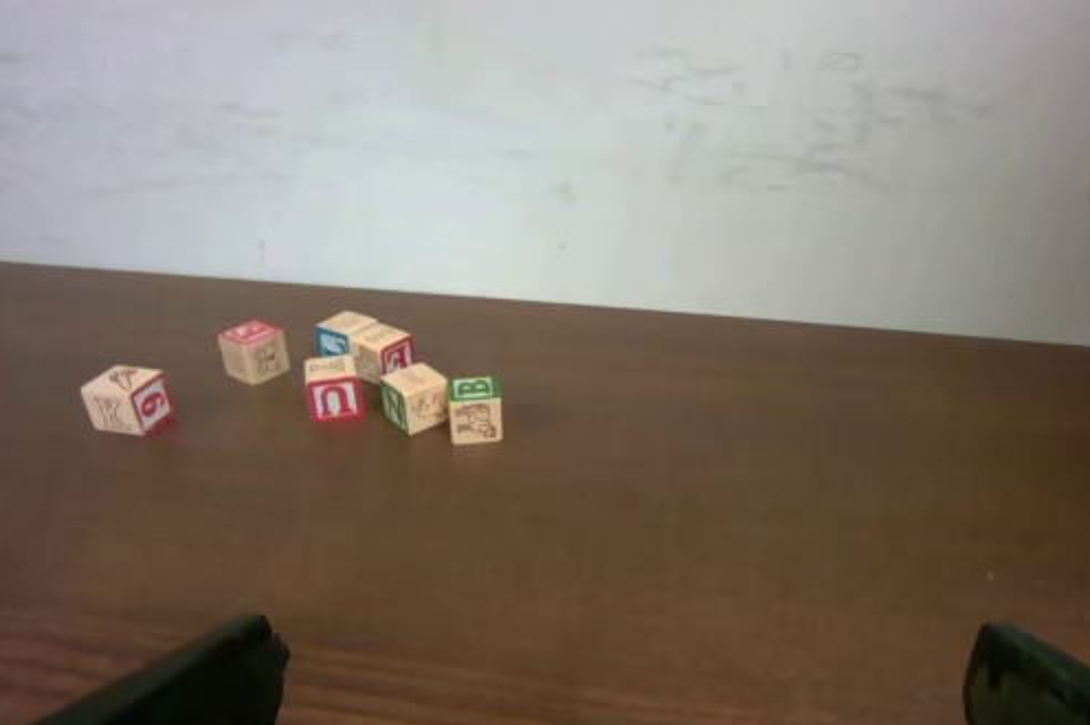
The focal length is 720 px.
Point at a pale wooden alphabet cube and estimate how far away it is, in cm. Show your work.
Position in the image: (126, 396)
Edge pixels: (127, 365), (127, 433)
Size in pixels = 433 - 365 = 68 px
Real size: about 4.1 cm
Depth = focal length * real size / size in pixels = 720 * 4.1 / 68 = 43.4 cm
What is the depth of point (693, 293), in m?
0.620
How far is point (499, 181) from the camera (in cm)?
58.1
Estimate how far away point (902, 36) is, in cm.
50.8
